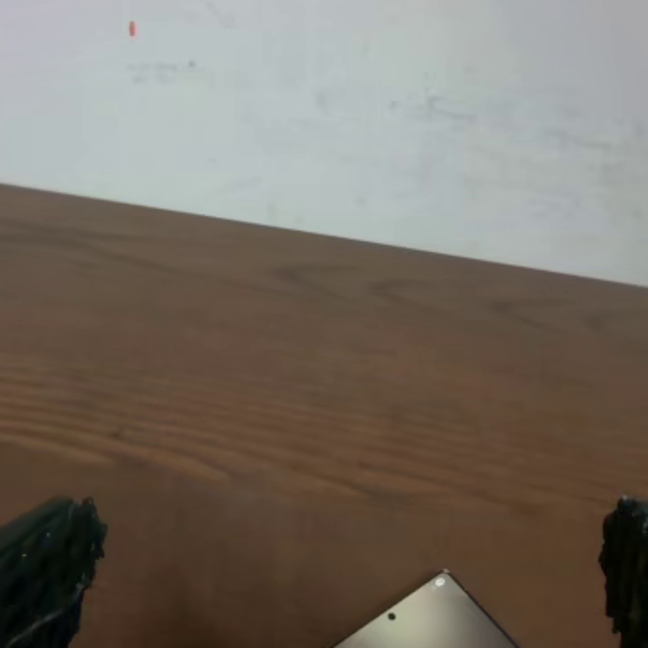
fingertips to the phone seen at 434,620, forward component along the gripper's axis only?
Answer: approx. 101 millimetres
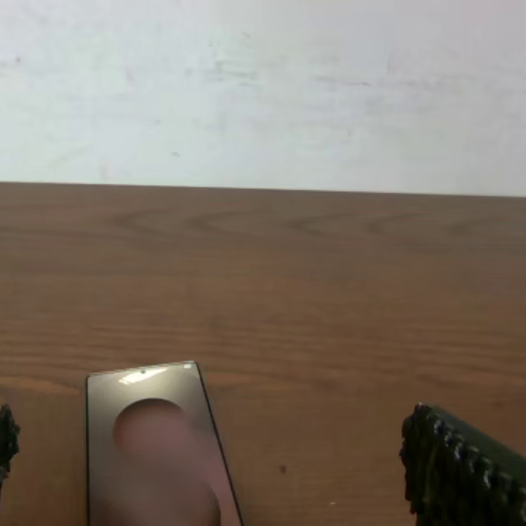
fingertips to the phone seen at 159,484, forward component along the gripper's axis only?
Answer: approx. 106 millimetres
